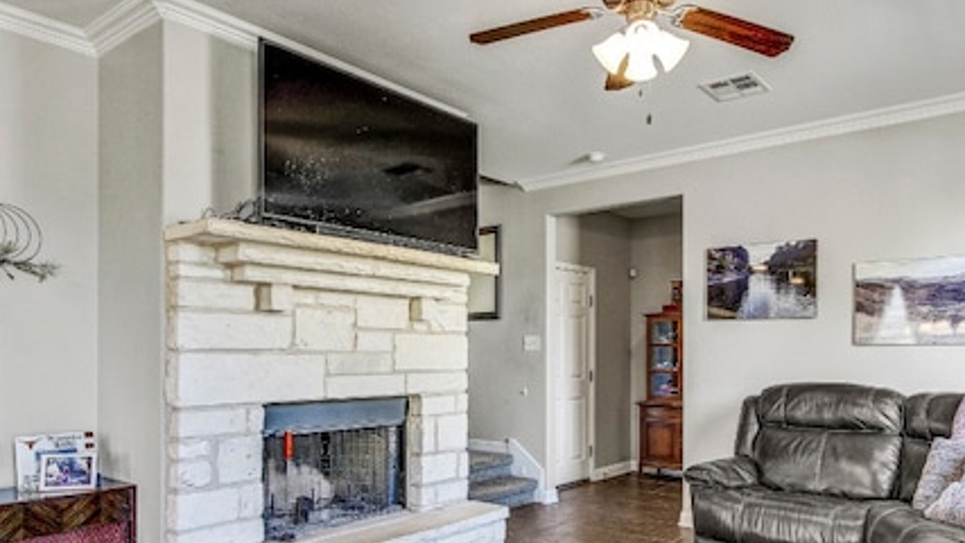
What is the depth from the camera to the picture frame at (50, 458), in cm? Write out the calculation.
Edge pixels: (14, 462), (98, 462)
Physical span parallel to the image plane ≈ 36.1 cm
Apparent span = 98 - 14 = 84 px
Focal length ≈ 690 px
Distance from the camera = focal length × physical span / apparent span = 690 × 36.1 / 84 = 296.5 cm
